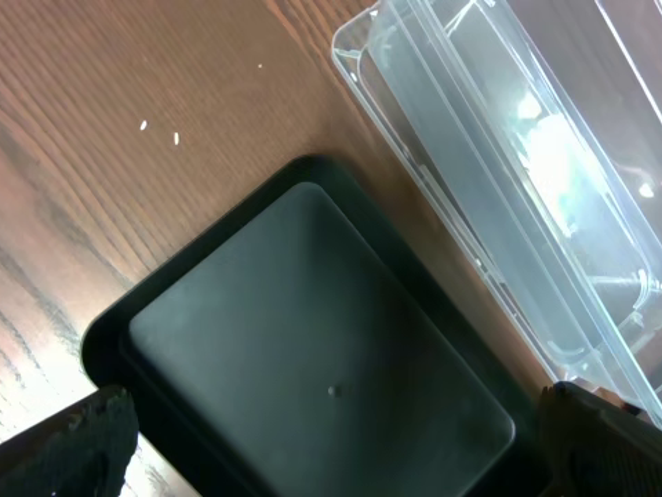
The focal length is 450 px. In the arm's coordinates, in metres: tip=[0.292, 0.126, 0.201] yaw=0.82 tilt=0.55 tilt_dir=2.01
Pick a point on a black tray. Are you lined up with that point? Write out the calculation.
Black tray: at (309, 372)
Going straight down, the gripper lands at: (262, 316)
Gap right in the image ≈ 0.032 m
Gap up in the image ≈ -0.037 m
Image right, in the arm's axes = (cos(yaw), sin(yaw)) = (cos(0.82), sin(0.82)) = (0.682, 0.731)
Image up, in the arm's axes = (-sin(yaw), cos(yaw)) = (-0.731, 0.682)
Move = gap right * image right + gap up * image up = 0.032 * (0.682, 0.731) + (-0.037) * (-0.731, 0.682) = (0.049, -0.002) m
Target = tip + move = (0.292, 0.126) + (0.049, -0.002) = (0.341, 0.124) m
Length of the move = sqrt(0.049^2 + (-0.002)^2) = 0.049 m
Lined up (within 0.02 m)? 0.049 >= 0.02, so no
